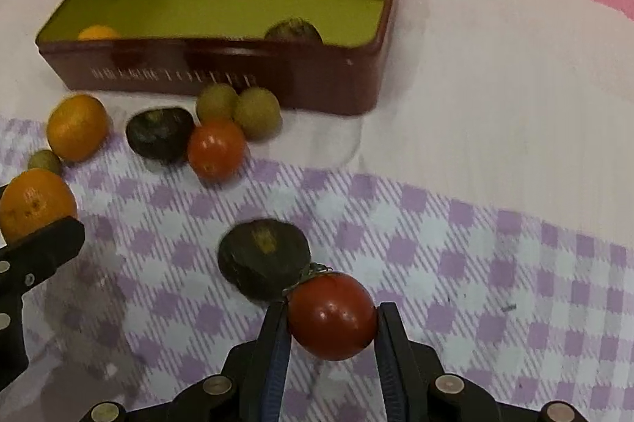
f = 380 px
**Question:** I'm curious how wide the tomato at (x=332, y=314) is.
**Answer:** 2.8 centimeters

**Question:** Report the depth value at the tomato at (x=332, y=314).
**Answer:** 10.5 centimeters

